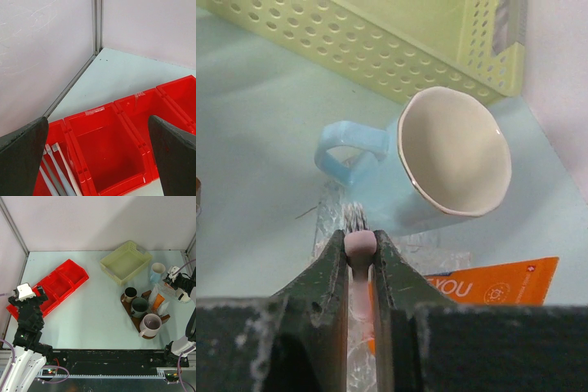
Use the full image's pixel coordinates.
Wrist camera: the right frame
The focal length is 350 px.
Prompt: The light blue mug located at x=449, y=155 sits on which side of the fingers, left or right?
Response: right

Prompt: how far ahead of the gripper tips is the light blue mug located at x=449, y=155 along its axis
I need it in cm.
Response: 9.9 centimeters.

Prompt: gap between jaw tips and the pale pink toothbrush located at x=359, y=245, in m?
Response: The fingertips are 0.029 meters from the pale pink toothbrush located at x=359, y=245.

